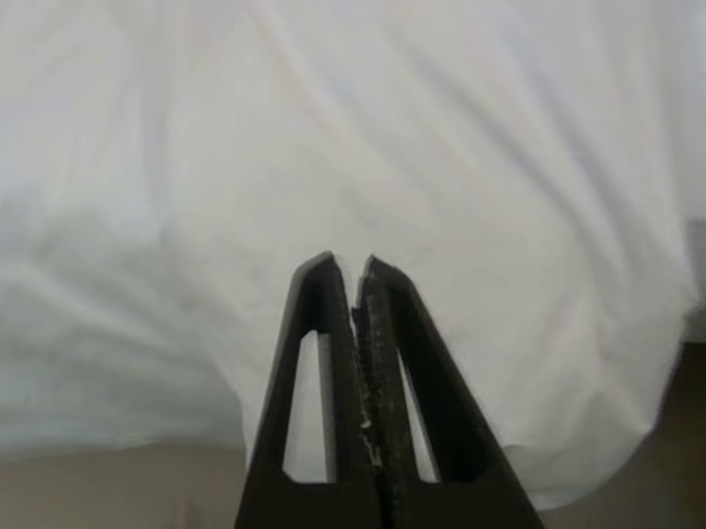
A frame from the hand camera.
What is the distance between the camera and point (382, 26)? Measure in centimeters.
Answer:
40.6
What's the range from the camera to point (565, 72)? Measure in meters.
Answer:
0.380
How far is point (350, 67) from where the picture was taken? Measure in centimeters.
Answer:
40.7
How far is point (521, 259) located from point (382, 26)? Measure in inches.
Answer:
6.3
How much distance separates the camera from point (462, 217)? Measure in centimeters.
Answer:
39.5
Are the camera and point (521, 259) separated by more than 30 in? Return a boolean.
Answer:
False
